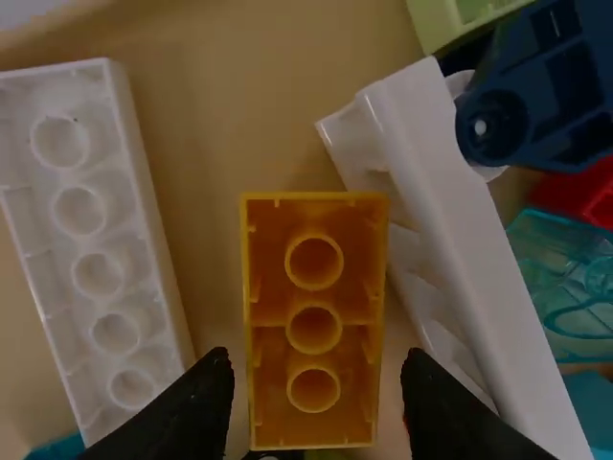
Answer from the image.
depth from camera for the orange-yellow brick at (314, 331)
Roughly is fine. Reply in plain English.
Measured from the camera, the orange-yellow brick at (314, 331) is 9 cm away.

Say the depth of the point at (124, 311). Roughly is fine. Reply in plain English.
Relative to the camera, the point at (124, 311) sits at a depth of 9 cm.

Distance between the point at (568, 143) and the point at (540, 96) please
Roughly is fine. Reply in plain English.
The vector from the point at (568, 143) to the point at (540, 96) has a length of 1 cm.

